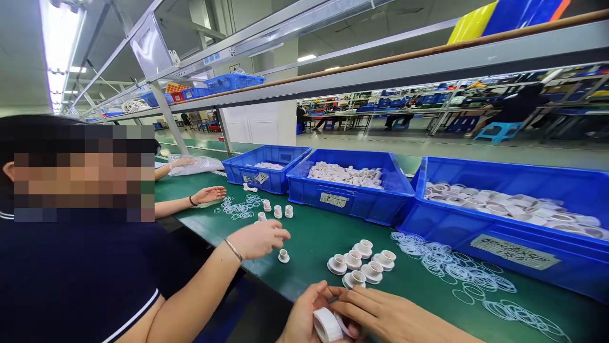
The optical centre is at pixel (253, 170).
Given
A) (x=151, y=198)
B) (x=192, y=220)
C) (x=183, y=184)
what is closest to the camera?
(x=151, y=198)

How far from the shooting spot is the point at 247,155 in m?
0.95

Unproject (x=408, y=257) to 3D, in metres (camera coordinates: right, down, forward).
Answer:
(0.400, 0.298, 0.385)

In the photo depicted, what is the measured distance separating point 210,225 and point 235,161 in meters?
0.46

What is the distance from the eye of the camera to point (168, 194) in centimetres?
81.4

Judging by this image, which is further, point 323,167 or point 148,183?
point 323,167

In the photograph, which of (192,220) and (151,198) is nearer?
(151,198)

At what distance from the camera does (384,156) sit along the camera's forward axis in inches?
28.58

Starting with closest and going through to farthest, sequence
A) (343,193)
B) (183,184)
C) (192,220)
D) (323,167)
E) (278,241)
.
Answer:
(278,241)
(343,193)
(192,220)
(323,167)
(183,184)

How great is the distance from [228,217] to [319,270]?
1.176 feet

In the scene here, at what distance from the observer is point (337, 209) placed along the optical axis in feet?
1.80

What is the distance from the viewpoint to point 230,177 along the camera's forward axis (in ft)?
2.70

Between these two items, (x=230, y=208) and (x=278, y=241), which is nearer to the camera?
(x=278, y=241)

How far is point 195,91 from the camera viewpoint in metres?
0.77

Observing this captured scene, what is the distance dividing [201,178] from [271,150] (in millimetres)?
567

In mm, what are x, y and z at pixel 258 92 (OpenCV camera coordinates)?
(17, -399, 574)

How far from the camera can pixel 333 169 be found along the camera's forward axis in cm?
79.8

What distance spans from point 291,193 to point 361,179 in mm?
407

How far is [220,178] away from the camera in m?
0.99

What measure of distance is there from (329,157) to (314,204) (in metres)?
0.48

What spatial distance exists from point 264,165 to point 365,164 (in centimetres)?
57.8

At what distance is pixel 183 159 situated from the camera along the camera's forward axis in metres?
1.00

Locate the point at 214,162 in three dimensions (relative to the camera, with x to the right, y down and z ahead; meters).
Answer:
(-0.287, -0.078, 1.066)
